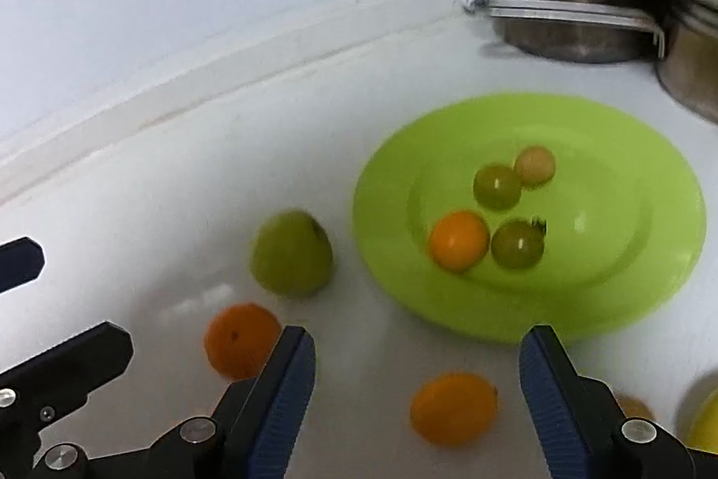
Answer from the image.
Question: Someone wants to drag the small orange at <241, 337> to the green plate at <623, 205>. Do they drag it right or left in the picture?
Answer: right

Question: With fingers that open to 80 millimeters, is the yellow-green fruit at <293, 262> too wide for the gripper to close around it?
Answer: no

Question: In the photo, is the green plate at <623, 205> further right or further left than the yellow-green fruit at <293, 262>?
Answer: right

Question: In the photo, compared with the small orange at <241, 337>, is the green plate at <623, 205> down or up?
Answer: up

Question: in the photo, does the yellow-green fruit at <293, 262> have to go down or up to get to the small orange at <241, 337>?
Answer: down

